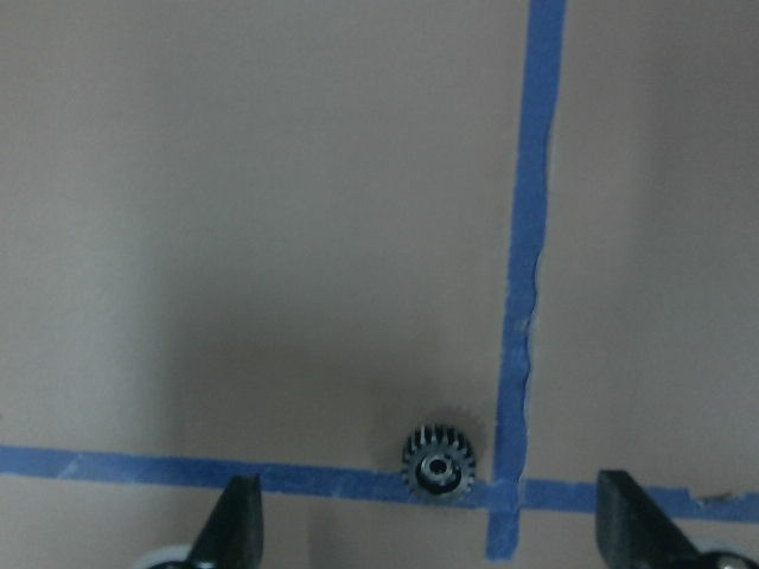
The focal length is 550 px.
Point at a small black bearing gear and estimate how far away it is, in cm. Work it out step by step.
Location: (439, 455)
Edge pixels: (438, 424), (438, 503)
Apparent size = 503 - 424 = 79 px
Real size ≈ 2.5 cm
Depth = focal length * real size / apparent size = 550 * 2.5 / 79 = 17.4 cm
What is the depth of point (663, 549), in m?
0.110
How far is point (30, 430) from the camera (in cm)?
17.8
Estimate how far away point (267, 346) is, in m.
0.169
